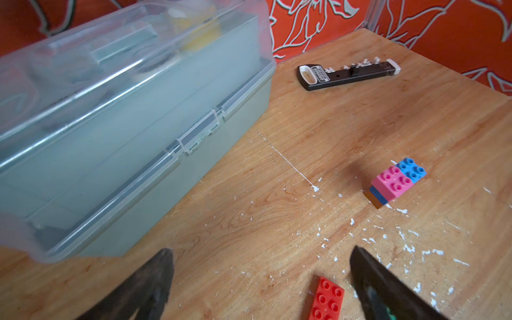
Is the pink brick more than 0.085 meters in width?
no
what depth is the pink brick at
A rough figure will do.
0.23 meters
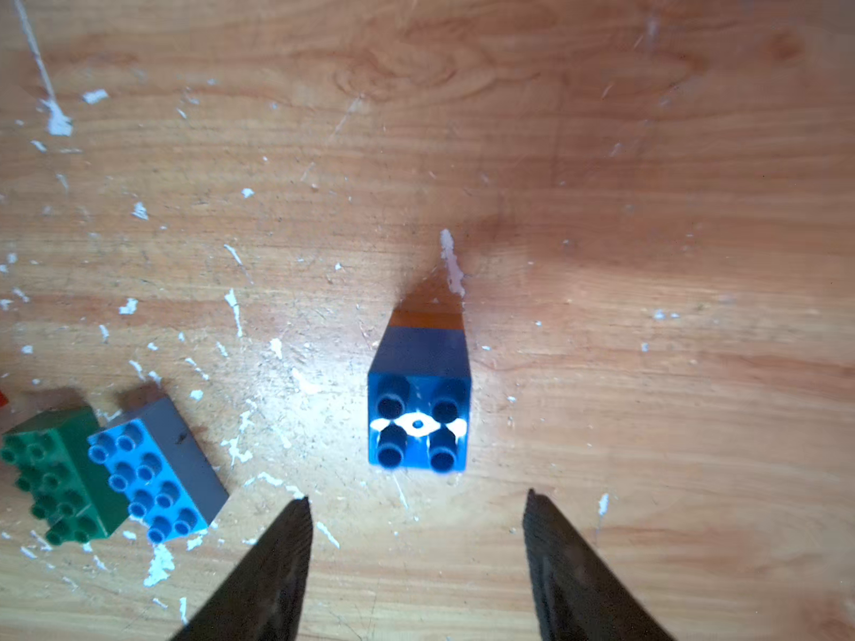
what depth is the green brick @ column 78, row 503 at
A rough figure will do.
0.18 meters
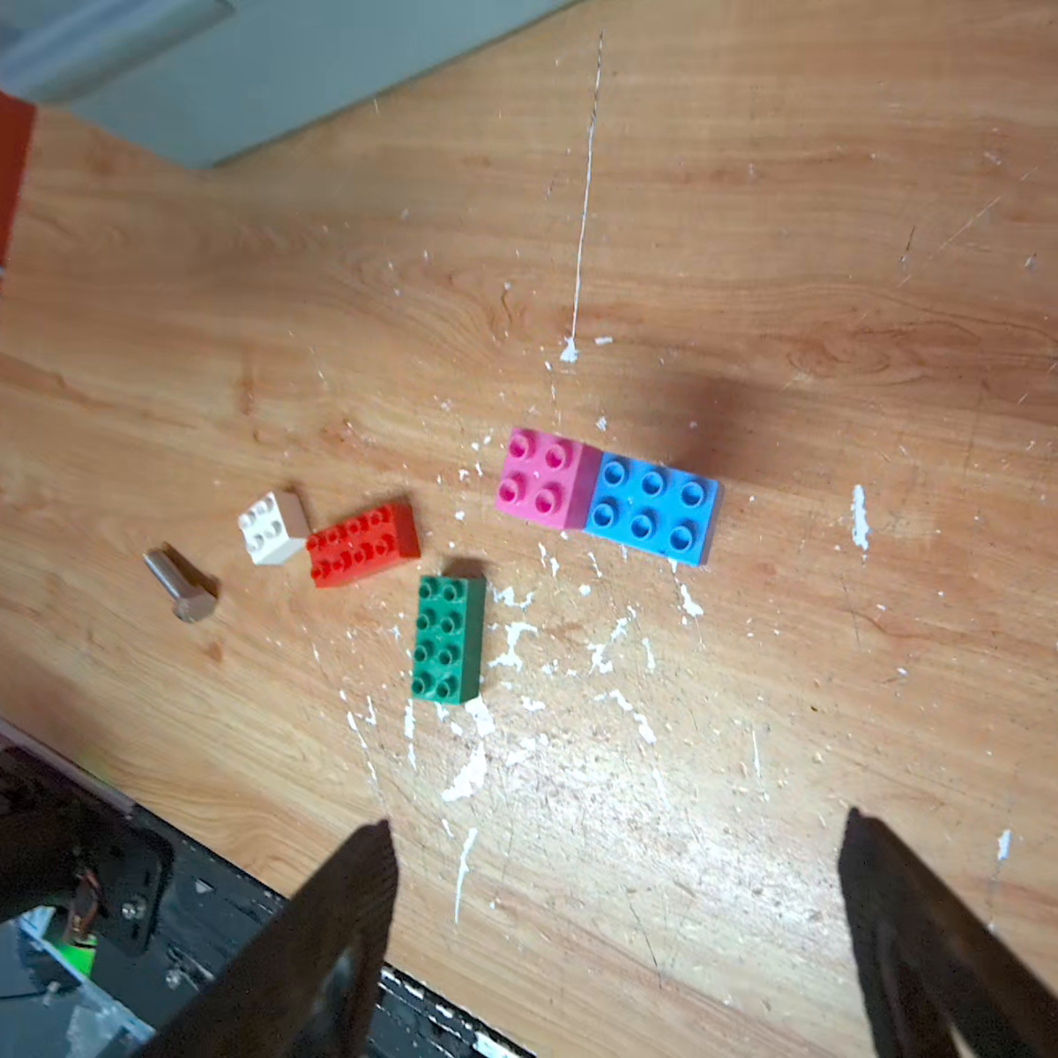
what depth is the green brick at
A rough figure will do.
0.32 meters
